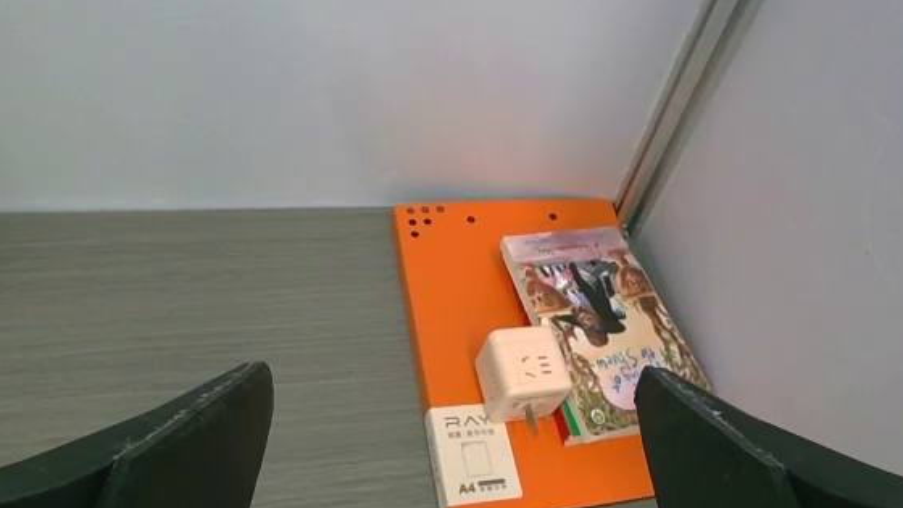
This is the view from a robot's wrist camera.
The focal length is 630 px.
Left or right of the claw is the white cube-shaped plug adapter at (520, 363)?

Right.

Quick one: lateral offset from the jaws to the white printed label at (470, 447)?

0.7 cm right.

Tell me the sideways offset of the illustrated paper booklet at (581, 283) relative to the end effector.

10.7 cm right.

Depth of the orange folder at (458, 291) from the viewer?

57.6 cm.

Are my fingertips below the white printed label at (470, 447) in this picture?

No.

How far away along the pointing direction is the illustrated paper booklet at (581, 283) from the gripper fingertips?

30.0 cm.

